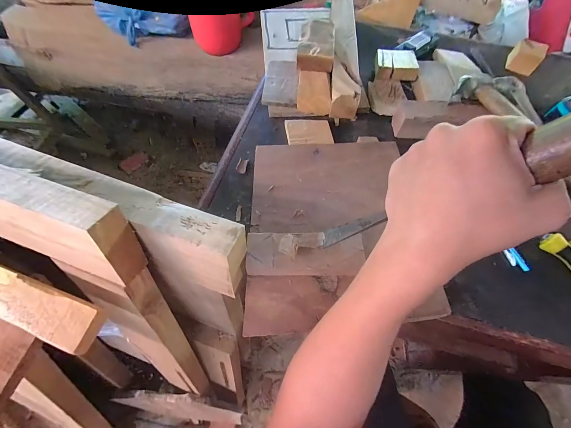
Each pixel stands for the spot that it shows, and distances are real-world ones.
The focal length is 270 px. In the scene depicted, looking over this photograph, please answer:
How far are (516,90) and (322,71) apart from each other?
360 mm

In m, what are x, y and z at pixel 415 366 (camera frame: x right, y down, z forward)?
(0.432, 0.507, 0.893)

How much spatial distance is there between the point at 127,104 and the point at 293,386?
1.257m

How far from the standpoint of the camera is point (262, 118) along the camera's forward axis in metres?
0.458

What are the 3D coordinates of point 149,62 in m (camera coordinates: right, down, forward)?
(-0.431, -0.481, 0.851)

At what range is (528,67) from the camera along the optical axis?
0.511m

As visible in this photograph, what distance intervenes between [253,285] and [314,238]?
89mm

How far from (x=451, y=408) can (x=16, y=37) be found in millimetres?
1831

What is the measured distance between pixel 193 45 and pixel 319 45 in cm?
54.3

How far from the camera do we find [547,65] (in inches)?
23.85

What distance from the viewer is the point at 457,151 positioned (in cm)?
15.9

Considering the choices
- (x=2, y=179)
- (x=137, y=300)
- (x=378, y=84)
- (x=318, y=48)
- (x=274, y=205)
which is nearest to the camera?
(x=2, y=179)

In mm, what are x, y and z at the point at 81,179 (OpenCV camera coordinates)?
(-206, -35, 271)

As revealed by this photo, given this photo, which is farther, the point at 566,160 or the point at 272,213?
the point at 272,213

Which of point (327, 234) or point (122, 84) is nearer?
point (327, 234)

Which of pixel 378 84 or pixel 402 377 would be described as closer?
pixel 378 84

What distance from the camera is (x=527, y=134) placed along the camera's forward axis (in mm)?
155

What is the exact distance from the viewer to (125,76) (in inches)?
36.52

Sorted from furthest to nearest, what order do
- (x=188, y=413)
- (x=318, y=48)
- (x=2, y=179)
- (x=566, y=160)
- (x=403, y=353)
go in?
(x=403, y=353)
(x=188, y=413)
(x=318, y=48)
(x=2, y=179)
(x=566, y=160)

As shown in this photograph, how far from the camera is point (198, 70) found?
85.4 cm

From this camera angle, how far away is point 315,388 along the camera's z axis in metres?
0.218

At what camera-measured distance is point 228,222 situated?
25.8cm

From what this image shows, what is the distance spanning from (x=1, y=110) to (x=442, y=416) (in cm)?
260.3
